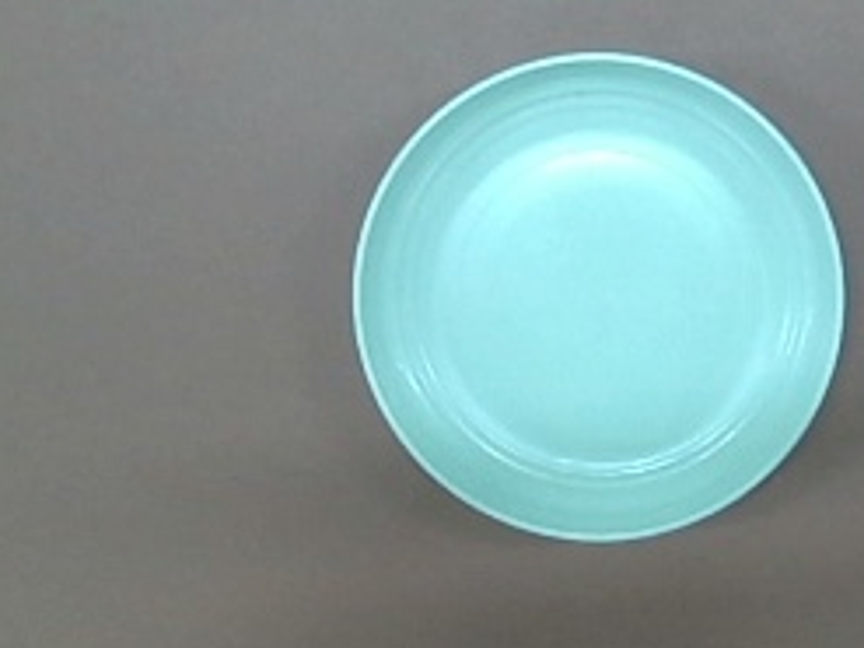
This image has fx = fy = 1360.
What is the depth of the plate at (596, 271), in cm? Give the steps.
Physical size ≈ 19.7 cm
Edges: (598, 54), (598, 541)
Size in pixels = 541 - 54 = 487 px
Depth = focal length * physical size / size in pixels = 1360 * 19.7 / 487 = 55.0 cm
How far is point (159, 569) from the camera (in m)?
0.592
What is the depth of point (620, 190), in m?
0.559
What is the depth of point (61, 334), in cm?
57.8
